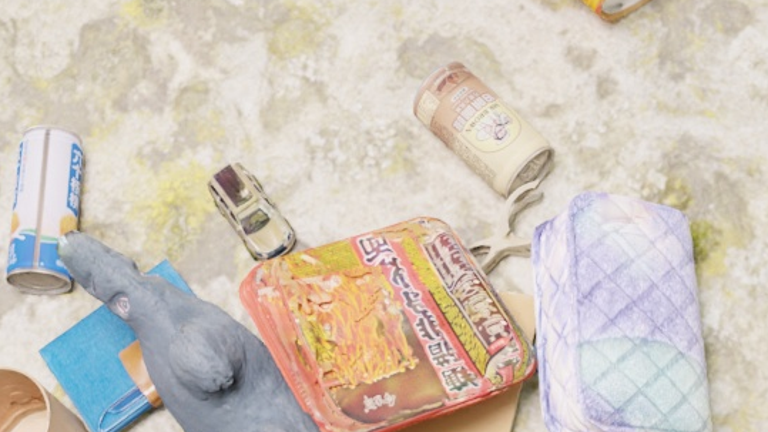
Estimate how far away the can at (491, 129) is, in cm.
107.1
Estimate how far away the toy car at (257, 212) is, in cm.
108.5
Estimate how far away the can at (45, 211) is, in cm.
109.5
